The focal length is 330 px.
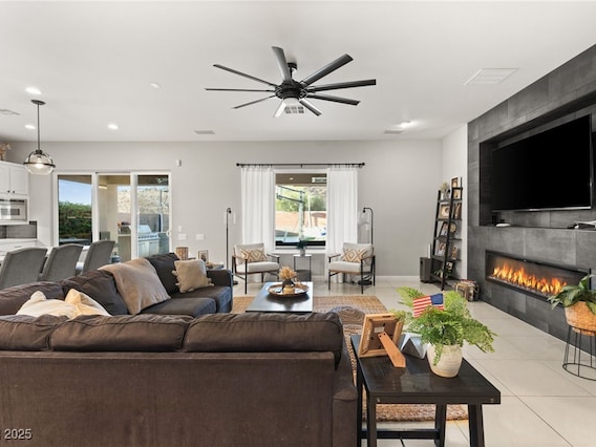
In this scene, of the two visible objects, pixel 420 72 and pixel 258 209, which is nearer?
pixel 420 72

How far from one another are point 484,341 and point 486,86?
352 cm

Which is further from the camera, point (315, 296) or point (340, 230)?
point (340, 230)

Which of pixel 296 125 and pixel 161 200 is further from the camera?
pixel 161 200

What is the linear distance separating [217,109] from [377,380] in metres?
4.30

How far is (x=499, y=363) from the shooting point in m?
2.87

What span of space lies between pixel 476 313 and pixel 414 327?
3.55 metres

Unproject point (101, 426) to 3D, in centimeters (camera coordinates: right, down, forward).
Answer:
(-80, 83, 136)

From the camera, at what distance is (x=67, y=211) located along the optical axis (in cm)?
679

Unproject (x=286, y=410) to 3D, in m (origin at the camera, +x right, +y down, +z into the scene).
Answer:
(-0.04, 0.77, 1.34)

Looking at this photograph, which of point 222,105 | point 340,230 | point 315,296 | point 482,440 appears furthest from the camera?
point 340,230

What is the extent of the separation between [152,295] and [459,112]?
468 cm

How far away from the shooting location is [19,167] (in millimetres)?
6450

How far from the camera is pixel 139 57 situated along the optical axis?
124 inches

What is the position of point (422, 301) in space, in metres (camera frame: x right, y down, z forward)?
(0.59, 0.37, 1.54)

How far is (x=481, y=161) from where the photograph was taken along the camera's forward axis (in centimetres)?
491

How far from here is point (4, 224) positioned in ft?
20.1

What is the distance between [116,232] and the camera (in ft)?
22.4

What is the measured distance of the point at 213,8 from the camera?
2428 mm

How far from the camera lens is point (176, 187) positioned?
668 cm

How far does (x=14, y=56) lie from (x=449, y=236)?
616cm

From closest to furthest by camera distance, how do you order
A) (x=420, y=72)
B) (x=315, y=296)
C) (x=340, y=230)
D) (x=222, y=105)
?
(x=420, y=72) < (x=222, y=105) < (x=315, y=296) < (x=340, y=230)

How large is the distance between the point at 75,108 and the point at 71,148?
8.08ft
